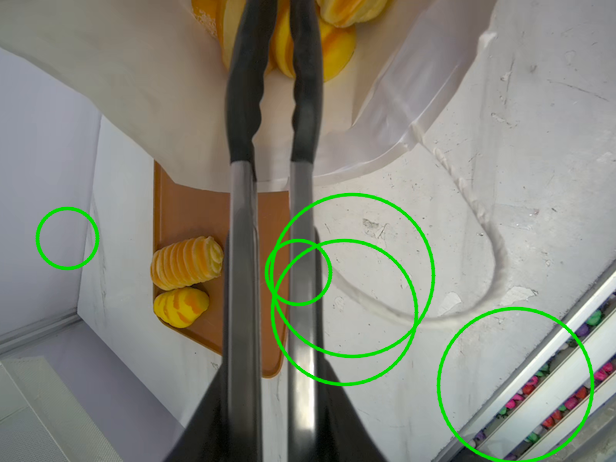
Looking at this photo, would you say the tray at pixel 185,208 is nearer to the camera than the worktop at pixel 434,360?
no
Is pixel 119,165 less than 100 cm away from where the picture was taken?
yes
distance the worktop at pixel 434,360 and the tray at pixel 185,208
about 39 cm
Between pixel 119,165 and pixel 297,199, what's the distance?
about 52 cm
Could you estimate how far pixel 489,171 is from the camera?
about 27 cm
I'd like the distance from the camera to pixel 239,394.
about 7 cm
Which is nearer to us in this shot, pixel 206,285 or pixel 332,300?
pixel 332,300
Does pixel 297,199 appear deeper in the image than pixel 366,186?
no
